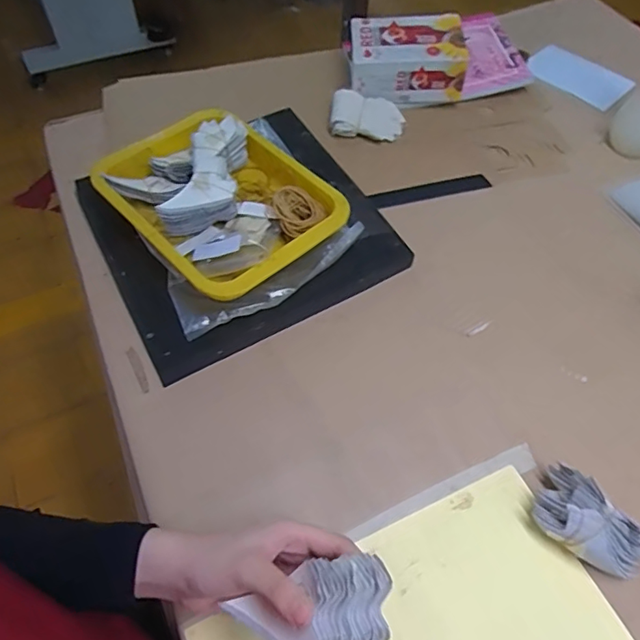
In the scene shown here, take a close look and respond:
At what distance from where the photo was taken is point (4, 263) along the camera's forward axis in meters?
1.471

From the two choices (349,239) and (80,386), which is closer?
(349,239)

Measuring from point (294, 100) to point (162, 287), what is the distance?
1.614 feet

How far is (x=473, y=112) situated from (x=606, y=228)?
0.241 m

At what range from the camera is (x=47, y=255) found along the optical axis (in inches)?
57.80

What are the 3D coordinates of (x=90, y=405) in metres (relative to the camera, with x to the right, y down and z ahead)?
(-0.539, 0.200, 1.222)

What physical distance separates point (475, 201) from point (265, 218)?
0.271 meters

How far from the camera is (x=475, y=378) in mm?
538

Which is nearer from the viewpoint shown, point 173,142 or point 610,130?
point 173,142

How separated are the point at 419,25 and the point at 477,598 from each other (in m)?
0.681

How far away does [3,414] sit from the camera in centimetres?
121.0

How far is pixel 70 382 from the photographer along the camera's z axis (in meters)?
1.249

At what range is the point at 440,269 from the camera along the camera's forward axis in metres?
0.604

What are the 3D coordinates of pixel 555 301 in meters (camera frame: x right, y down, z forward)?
(0.261, -0.021, 0.591)

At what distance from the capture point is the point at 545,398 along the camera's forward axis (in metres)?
0.525

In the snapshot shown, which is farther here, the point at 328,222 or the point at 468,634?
the point at 328,222

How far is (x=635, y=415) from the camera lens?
516 mm

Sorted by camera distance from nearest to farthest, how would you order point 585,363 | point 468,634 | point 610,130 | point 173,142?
point 468,634, point 585,363, point 173,142, point 610,130

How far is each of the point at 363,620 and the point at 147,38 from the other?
1.739m

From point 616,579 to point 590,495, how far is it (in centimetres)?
7.6

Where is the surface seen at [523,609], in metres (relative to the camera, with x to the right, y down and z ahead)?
(0.162, 0.230, 0.426)

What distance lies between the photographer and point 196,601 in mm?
371

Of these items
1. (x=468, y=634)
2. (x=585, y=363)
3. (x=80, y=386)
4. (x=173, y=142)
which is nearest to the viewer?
(x=468, y=634)
